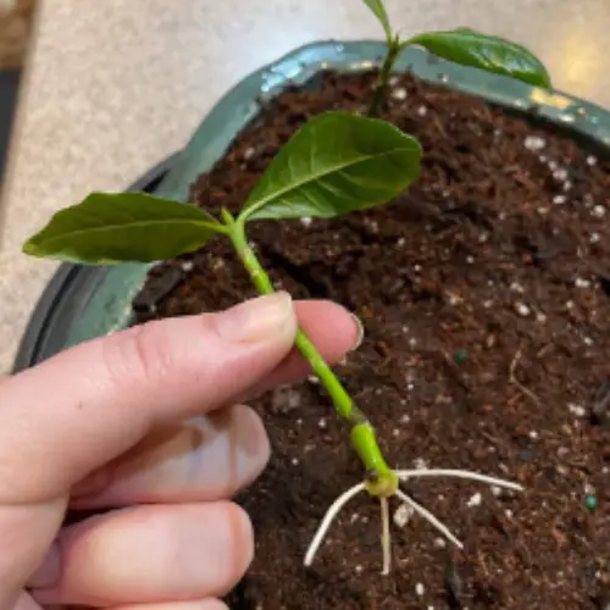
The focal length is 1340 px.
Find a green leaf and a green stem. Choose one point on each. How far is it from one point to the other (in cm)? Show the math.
Green leaf: pixel (123, 229), depth ≈ 25.0 cm
Green stem: pixel (322, 373), depth ≈ 24.9 cm
Gap in the image plane ≈ 4.6 cm
Depth gap = 25.0 − 24.9 = 0.1 cm
Straight-line distance = √(gap in the image plane² + depth gap²) = √(4.6² + 0.1²) = 4.6 cm
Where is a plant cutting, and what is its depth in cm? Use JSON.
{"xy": [283, 192], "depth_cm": 26.3}
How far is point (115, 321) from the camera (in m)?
0.295
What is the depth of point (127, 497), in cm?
28.1
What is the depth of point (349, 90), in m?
0.326
